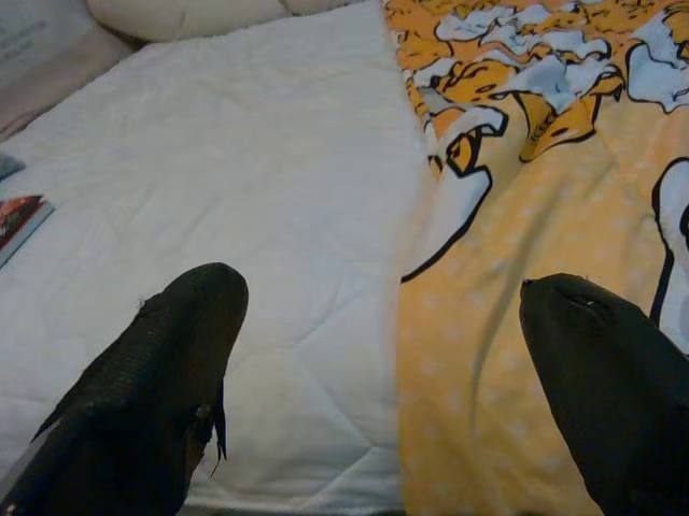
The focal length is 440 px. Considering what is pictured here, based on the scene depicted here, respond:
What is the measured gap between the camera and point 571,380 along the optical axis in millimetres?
80

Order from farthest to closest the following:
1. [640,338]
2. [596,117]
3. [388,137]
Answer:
1. [388,137]
2. [596,117]
3. [640,338]

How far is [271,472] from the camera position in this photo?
13.34 inches

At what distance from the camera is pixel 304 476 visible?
33.6 cm

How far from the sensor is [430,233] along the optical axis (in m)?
0.329

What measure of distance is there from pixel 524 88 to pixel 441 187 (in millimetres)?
192

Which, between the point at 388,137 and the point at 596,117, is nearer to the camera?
the point at 596,117

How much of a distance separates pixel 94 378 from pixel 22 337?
0.445 metres

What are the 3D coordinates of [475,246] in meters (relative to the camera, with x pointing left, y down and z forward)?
(-0.093, -0.009, 0.314)

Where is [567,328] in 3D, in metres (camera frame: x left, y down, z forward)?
(-0.042, 0.013, 0.082)

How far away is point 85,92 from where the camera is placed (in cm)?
97.1

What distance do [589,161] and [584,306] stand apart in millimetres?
359

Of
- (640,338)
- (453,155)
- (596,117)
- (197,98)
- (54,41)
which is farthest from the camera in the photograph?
(54,41)

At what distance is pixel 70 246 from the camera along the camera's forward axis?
19.53 inches

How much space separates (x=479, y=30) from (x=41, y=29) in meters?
0.966

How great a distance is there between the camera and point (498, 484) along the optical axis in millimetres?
290

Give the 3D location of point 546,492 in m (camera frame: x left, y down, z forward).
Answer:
(-0.131, 0.153, 0.283)

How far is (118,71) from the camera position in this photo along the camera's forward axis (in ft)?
3.506

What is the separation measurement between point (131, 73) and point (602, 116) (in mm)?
1015

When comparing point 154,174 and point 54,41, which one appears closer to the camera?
point 154,174

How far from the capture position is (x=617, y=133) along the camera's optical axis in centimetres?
40.0

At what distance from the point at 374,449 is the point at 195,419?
0.917 ft

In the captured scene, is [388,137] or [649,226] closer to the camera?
[649,226]
